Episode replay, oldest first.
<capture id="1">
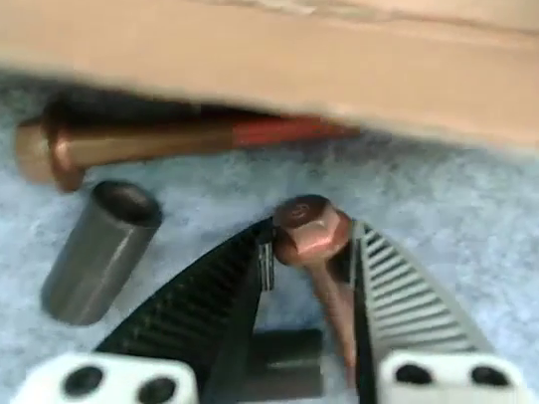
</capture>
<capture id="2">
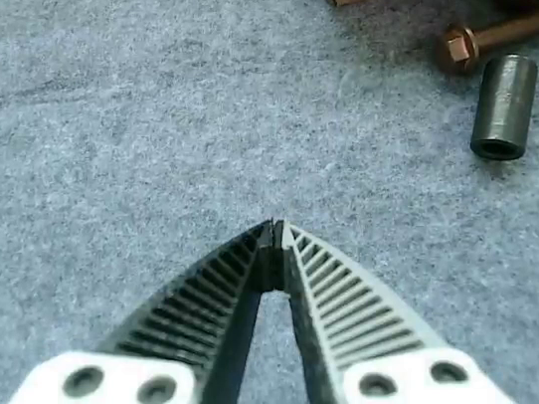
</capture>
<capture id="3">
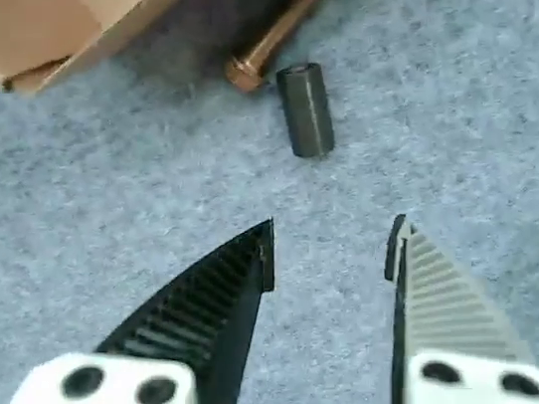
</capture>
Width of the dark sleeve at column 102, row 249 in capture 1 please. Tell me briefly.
About 1.8 centimeters across.

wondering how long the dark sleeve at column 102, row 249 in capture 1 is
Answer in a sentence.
I'd guess 4.1 centimeters.

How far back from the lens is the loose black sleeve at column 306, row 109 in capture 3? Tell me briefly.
Depth: 16.4 centimeters.

